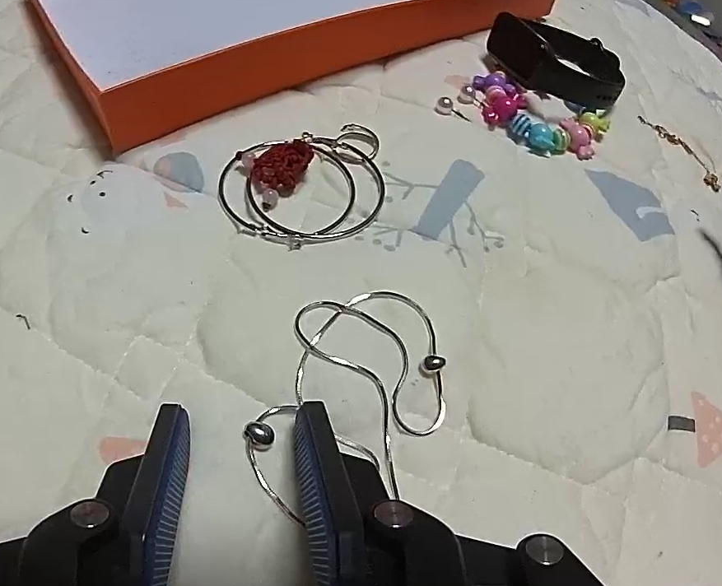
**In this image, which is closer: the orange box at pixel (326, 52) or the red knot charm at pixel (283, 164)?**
the red knot charm

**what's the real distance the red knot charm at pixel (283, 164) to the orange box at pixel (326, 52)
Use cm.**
6.7 cm

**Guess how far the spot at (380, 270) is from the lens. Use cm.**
15.9 cm

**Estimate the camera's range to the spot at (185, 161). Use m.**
0.176 m

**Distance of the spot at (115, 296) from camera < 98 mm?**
no

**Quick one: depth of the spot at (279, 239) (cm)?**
16.1 cm

